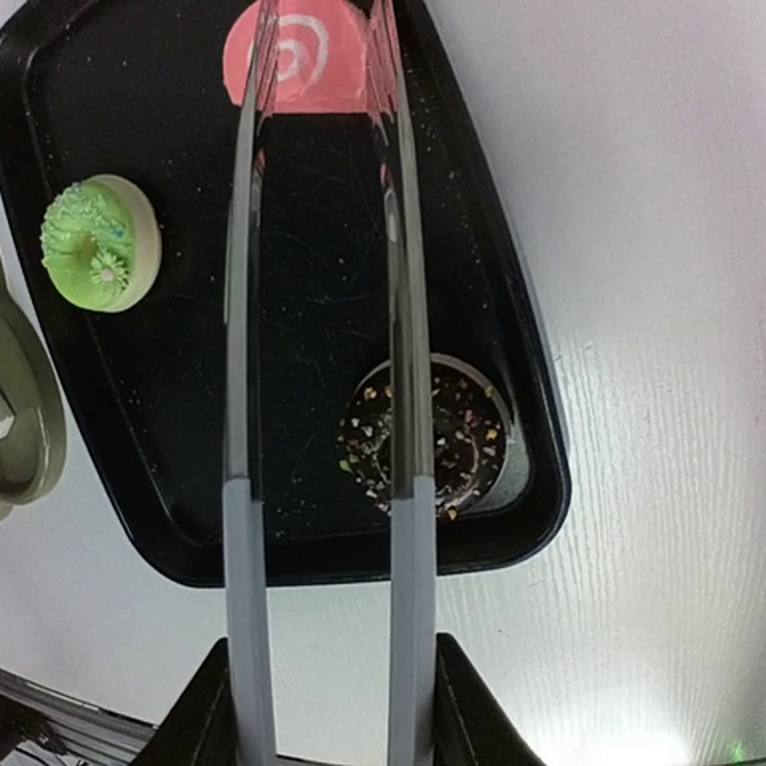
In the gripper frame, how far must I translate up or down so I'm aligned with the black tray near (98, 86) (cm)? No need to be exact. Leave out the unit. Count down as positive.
-12
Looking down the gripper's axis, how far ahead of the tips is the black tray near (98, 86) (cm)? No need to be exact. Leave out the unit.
23
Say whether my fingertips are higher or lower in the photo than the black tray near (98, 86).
lower
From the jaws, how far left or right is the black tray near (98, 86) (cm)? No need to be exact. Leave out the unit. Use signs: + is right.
-12
